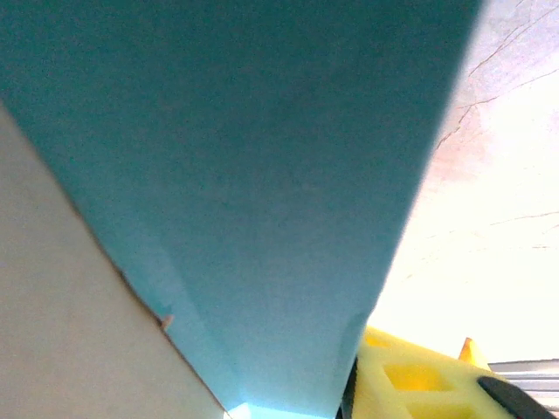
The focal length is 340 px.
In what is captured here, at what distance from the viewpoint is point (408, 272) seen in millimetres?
273

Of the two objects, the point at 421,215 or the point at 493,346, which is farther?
the point at 493,346

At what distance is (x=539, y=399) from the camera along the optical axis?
0.380 m

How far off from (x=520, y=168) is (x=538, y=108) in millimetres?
35

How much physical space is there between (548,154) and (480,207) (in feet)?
0.150

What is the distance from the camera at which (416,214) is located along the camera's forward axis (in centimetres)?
21.8

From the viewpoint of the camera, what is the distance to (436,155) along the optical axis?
0.179m

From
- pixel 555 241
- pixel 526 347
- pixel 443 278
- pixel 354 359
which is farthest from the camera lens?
pixel 526 347

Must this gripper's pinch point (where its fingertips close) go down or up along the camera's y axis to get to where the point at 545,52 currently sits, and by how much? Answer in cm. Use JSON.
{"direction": "up", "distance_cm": 9.5}

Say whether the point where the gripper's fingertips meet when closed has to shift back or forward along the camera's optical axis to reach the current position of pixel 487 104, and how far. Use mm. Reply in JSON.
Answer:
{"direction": "forward", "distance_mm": 57}

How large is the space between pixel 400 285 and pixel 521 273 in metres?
0.089

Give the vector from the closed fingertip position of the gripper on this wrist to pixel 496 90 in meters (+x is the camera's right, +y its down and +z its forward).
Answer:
(0.092, -0.086, 0.051)

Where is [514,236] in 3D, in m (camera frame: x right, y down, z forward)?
(0.145, 0.016, 0.206)

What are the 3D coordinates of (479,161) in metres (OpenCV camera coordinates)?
(0.104, -0.025, 0.173)

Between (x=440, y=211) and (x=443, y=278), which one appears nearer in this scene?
(x=440, y=211)

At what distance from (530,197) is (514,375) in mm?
275

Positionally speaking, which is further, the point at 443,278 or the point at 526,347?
the point at 526,347

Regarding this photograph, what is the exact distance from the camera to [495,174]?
0.176 m

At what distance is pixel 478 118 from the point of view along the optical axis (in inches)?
6.15

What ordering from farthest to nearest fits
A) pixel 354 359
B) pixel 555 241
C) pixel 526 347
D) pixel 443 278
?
1. pixel 526 347
2. pixel 443 278
3. pixel 555 241
4. pixel 354 359

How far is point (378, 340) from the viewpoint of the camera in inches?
3.08

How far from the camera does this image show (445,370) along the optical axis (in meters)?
0.065

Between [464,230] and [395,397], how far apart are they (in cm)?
18.8

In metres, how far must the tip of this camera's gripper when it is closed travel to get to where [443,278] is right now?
0.213

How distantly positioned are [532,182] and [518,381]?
303 millimetres

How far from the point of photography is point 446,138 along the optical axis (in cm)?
17.0

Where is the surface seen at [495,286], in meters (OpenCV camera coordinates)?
(0.162, 0.056, 0.250)
